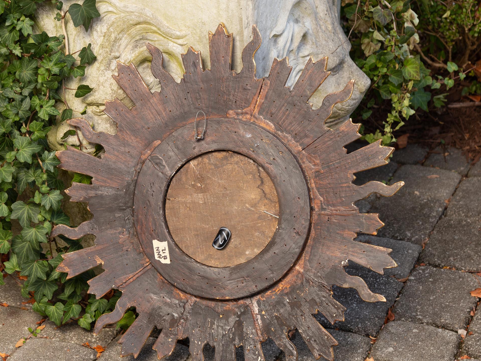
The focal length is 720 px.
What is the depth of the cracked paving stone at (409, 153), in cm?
435.9
